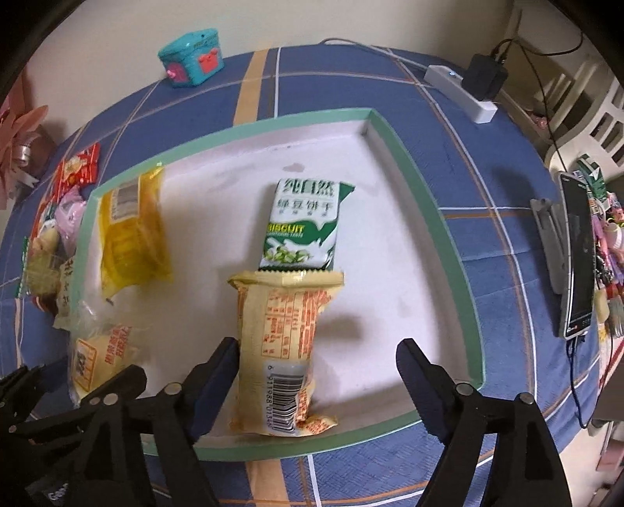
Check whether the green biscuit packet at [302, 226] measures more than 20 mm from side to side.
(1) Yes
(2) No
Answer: 1
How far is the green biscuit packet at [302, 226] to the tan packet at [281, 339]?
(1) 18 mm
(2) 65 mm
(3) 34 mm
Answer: 2
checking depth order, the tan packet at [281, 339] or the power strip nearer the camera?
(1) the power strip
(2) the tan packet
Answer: 2
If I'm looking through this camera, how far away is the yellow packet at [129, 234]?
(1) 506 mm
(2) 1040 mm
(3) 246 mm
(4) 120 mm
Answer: 4
